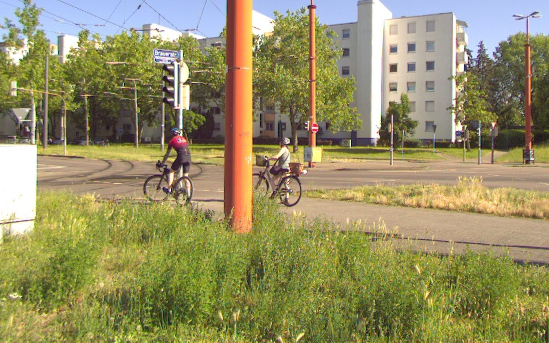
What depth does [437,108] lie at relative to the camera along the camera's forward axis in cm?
7003

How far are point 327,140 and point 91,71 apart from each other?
1342 inches

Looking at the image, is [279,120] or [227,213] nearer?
[227,213]

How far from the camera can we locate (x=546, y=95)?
254 ft

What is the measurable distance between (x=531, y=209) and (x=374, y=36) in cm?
6313

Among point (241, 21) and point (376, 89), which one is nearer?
point (241, 21)

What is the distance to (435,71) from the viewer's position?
229 feet

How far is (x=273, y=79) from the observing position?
50794 mm

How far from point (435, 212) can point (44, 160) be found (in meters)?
28.4

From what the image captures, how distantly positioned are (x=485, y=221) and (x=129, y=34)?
5049 centimetres

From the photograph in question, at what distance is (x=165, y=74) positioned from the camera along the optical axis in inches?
493

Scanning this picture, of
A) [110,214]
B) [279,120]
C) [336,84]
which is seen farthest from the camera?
[279,120]

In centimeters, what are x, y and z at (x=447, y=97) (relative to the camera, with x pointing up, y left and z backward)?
(1010, -2450, -6929)

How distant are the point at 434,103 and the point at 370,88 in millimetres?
9414

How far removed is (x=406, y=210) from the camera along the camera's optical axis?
1073cm

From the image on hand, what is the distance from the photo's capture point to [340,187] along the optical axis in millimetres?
14301

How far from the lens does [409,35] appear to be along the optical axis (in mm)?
71106

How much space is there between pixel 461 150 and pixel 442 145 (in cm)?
1133

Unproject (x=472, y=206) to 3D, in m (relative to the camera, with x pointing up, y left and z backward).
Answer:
(-0.74, -4.44, -11.20)

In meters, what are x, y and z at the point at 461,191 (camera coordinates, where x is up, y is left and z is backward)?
(-0.44, -4.49, -11.97)

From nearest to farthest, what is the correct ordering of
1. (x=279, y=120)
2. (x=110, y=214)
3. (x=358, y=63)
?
(x=110, y=214)
(x=358, y=63)
(x=279, y=120)

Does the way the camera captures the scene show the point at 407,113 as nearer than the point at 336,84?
No

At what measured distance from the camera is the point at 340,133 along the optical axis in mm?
76787
